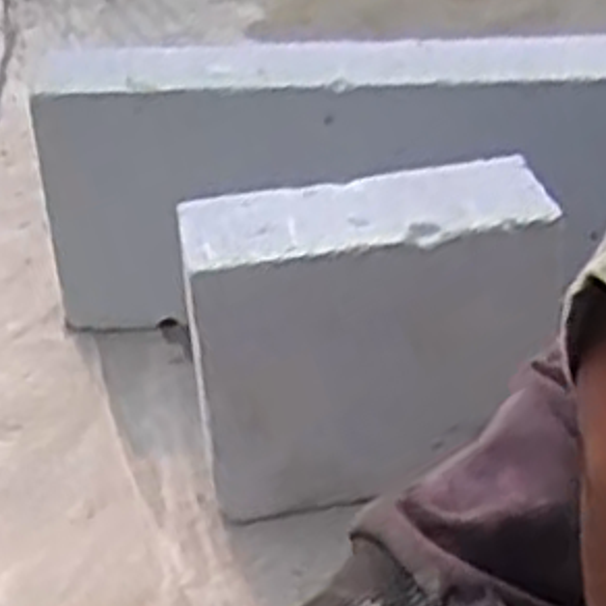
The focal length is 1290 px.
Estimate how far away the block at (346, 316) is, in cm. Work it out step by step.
Edge pixels: (191, 352), (558, 301)
Real size ≈ 23.1 cm
Size in the image = √((558 − 191)² + (352 − 301)²) = 371 px
Depth = focal length × real size / size in the image = 1290 × 23.1 / 371 = 80.3 cm
